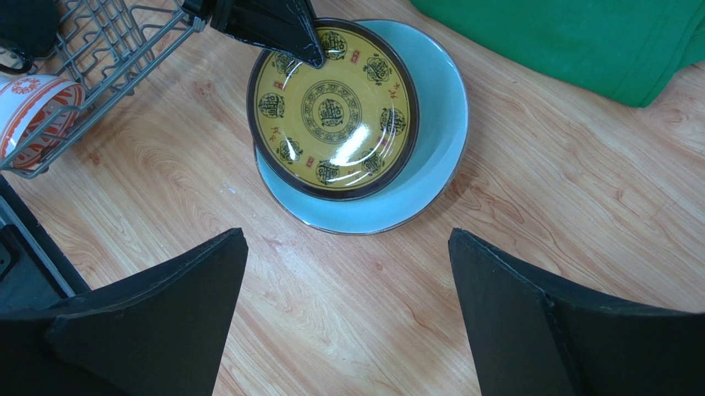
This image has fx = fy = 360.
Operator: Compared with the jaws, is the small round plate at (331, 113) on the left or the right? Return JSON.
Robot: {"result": "left"}
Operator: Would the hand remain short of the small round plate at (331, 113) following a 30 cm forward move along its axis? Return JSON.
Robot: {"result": false}
